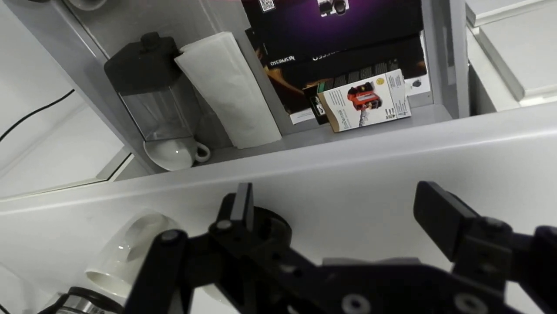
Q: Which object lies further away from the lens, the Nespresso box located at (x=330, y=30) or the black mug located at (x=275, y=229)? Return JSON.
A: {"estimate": "Nespresso box"}
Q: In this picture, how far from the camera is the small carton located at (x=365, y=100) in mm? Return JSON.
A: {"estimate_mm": 410}
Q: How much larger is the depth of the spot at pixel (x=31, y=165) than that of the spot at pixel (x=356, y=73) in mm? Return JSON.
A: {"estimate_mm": 369}
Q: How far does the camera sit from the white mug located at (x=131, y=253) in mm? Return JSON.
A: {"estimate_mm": 356}
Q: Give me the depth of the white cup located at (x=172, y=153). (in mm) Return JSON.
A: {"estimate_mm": 592}
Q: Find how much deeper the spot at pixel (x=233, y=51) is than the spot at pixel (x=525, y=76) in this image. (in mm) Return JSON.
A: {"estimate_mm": 146}
